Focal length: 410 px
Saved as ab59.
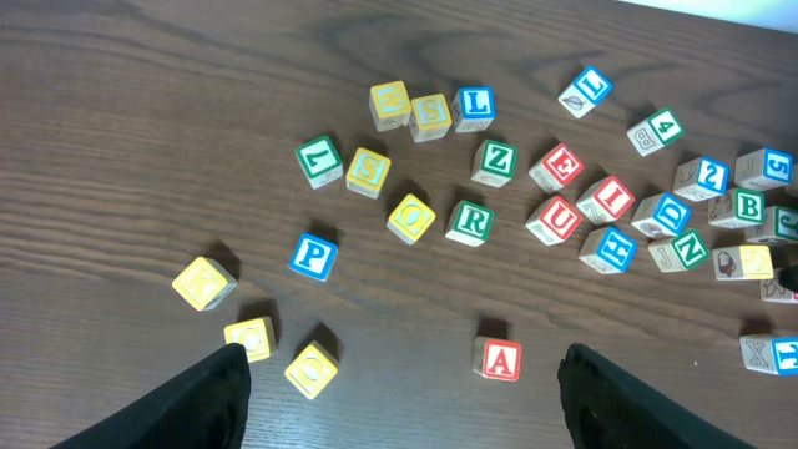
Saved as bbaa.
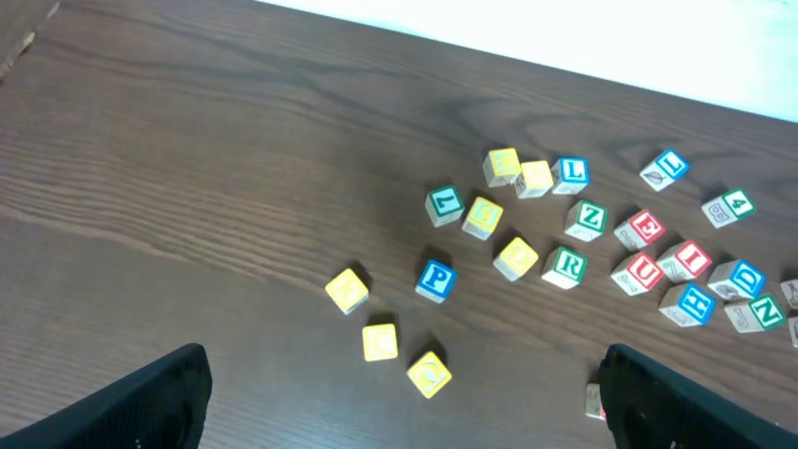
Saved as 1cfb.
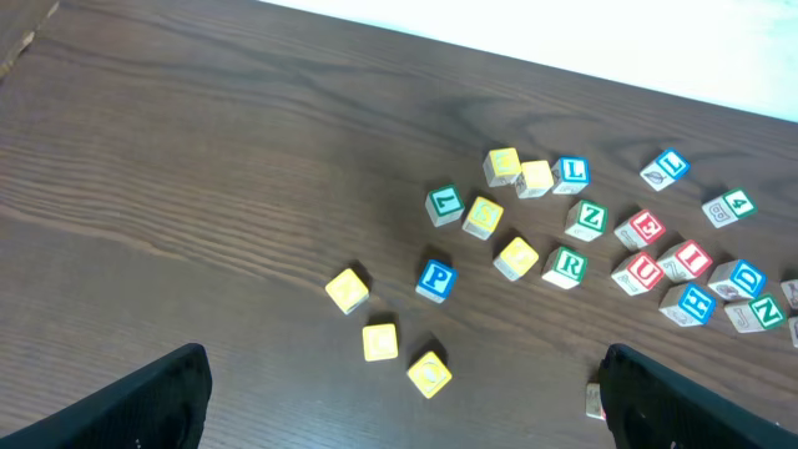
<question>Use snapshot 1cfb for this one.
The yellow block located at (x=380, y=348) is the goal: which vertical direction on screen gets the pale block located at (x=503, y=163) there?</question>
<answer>Down</answer>
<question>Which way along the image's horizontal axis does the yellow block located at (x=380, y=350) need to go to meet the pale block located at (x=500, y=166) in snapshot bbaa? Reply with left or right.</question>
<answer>Right</answer>
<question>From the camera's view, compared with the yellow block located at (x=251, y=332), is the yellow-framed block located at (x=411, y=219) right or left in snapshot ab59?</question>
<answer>Right</answer>
